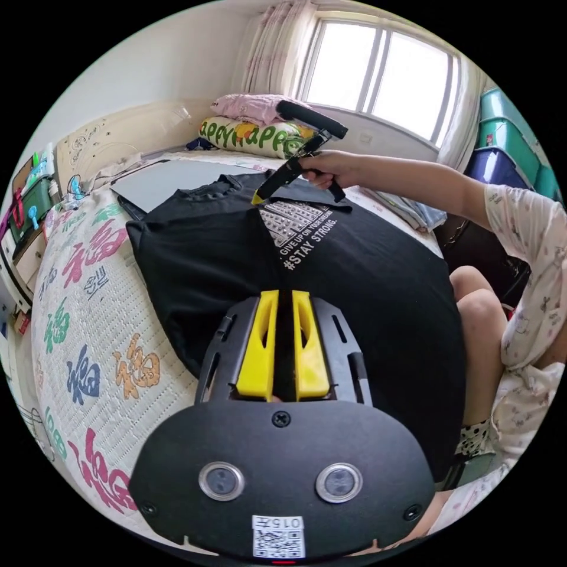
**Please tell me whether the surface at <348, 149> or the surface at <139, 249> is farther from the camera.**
The surface at <348, 149>.

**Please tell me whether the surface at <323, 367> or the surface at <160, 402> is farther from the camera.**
The surface at <160, 402>.

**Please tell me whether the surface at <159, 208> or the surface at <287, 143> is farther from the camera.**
The surface at <287, 143>.

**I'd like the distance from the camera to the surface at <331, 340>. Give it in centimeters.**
About 8.1cm.

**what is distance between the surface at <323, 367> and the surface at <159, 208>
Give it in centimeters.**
About 40.9cm.

